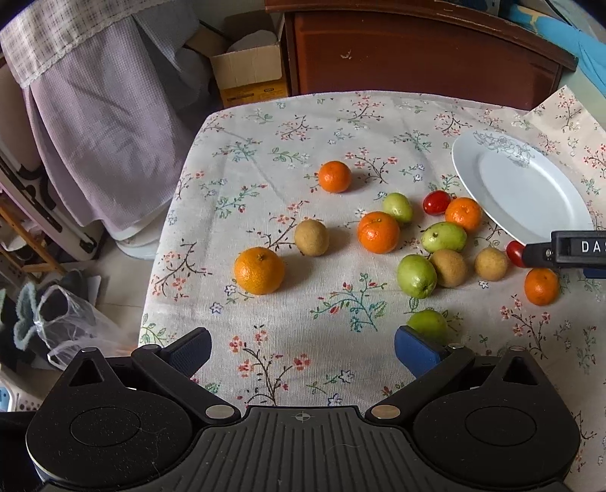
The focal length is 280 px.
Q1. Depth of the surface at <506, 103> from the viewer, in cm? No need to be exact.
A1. 32cm

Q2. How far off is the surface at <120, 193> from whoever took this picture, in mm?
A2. 447mm

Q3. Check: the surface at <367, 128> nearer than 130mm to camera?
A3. no

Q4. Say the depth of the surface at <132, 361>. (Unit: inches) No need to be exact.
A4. 3in

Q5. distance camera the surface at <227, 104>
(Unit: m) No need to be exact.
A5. 0.48m

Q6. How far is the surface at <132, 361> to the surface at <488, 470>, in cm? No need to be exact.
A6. 11cm

